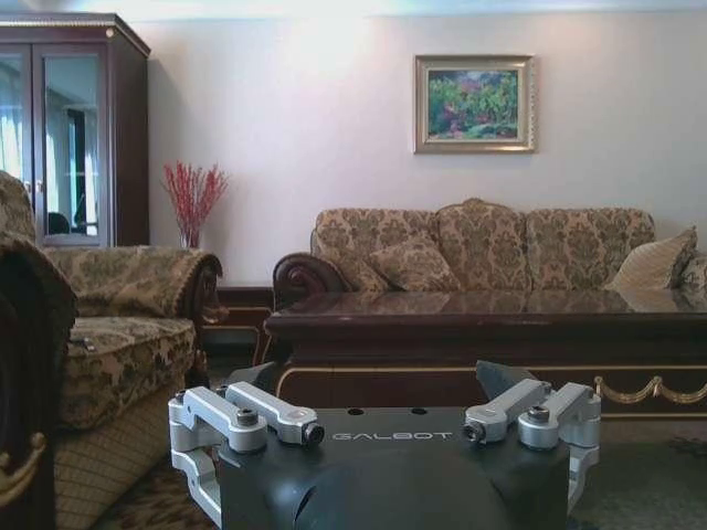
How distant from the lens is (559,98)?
2.86 meters

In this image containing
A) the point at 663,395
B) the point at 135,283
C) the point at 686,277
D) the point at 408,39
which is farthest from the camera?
the point at 408,39

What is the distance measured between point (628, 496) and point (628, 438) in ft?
1.43

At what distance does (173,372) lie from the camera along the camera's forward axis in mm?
1179

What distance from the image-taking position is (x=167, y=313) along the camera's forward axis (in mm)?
1333

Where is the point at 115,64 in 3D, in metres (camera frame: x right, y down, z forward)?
(-1.391, -1.207, 2.505)

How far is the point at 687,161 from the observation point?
284.3 centimetres

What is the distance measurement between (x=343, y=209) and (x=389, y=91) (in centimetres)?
91.2

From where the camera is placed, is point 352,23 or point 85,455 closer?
point 85,455

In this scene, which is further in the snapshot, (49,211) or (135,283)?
(49,211)

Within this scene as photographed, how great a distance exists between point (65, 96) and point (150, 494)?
2.44 metres

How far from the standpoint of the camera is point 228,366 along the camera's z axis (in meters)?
2.53

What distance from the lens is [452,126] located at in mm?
2872

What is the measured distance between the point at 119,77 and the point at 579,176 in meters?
2.94

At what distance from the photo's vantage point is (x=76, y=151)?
100.55 inches

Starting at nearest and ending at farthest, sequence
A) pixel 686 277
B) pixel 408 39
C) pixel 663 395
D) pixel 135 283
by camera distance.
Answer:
pixel 663 395
pixel 135 283
pixel 686 277
pixel 408 39

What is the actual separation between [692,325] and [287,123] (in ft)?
8.53

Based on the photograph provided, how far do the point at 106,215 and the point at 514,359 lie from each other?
97.91 inches

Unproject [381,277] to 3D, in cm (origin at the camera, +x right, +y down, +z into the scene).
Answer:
(14.3, 3.1, 232.5)

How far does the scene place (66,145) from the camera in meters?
2.56

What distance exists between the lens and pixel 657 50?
112.07 inches

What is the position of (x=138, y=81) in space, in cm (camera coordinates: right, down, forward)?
(-138.6, -122.6, 276.6)

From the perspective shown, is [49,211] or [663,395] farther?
[49,211]
